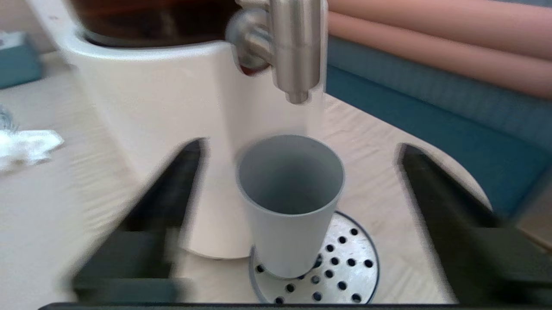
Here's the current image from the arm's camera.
(1) How much distance separates the camera from the spot at pixel column 291, row 176?
(1) 0.506 meters
(2) 0.254 meters
(3) 1.008 meters
(4) 0.128 meters
Solution: (2)
(2) So how far away from us is the spot at pixel column 350, row 139 in this picture?
(1) 0.489 meters
(2) 0.265 meters
Solution: (1)
(3) Seen from the camera, which is farther off, the spot at pixel column 41, row 283 or the spot at pixel column 286, row 180?
(1) the spot at pixel column 41, row 283
(2) the spot at pixel column 286, row 180
Solution: (1)
